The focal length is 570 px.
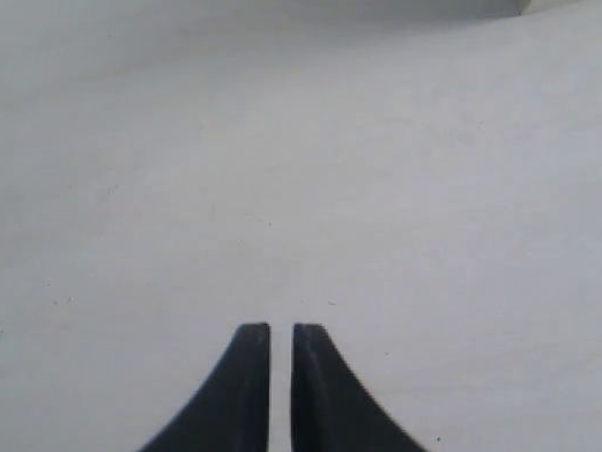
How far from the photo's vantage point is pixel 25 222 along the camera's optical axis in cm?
34.9

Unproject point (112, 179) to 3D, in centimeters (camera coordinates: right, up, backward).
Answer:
(-11.4, 2.8, -34.0)

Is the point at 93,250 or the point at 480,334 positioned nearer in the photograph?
the point at 480,334

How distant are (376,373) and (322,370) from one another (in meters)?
0.237

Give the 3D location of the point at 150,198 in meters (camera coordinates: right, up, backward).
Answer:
(-0.090, 0.017, -0.337)

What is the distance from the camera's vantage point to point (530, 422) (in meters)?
0.311

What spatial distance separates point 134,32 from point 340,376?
29.7 centimetres

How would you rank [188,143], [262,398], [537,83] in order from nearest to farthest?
1. [262,398]
2. [537,83]
3. [188,143]

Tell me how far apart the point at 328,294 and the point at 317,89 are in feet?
0.381

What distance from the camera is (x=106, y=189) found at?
0.340m

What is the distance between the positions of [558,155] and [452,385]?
13.5 cm

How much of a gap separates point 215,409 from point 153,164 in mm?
272

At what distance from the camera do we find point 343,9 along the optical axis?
0.317 m

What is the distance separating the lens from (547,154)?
305 mm

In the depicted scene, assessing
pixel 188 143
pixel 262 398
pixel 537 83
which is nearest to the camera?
pixel 262 398

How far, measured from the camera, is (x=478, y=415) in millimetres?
315

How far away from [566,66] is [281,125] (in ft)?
0.502

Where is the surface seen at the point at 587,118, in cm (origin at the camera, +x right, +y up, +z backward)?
(14.8, 5.6, -30.2)

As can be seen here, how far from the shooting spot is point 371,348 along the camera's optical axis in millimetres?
322

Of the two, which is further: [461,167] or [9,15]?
[9,15]

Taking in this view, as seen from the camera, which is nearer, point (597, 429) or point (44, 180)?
point (597, 429)

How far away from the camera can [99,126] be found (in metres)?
0.340

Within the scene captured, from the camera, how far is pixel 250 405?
0.277 feet
